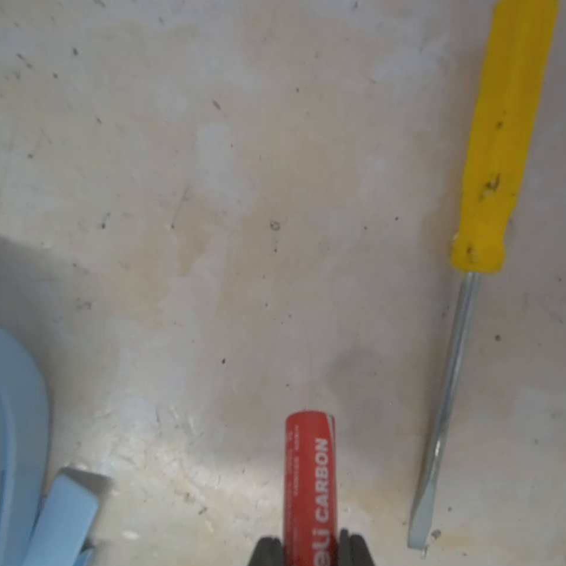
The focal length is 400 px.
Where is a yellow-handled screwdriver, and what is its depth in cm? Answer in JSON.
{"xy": [524, 20], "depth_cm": 9.7}
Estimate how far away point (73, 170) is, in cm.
11.1
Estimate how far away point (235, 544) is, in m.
0.134
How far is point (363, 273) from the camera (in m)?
0.124
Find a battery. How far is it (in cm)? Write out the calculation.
Location: (312, 481)
Opposite edges: (284, 530), (336, 530)
Size in pixels = 336 - 284 = 52 px
Real size ≈ 1.2 cm
Distance from the camera = focal length * real size / size in pixels = 400 * 1.2 / 52 = 9.2 cm
